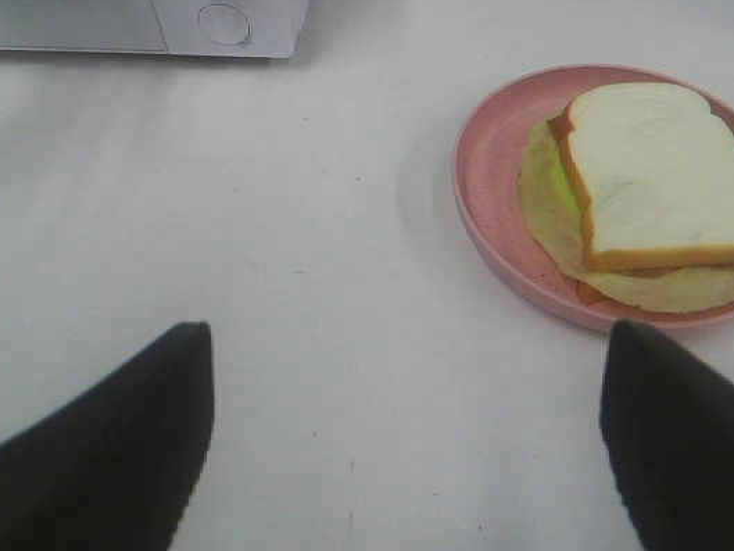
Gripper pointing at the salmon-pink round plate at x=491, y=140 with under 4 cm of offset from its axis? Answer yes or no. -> No.
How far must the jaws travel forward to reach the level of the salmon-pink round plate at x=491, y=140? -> 13.8 in.
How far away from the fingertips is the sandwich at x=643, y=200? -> 11.8 in.
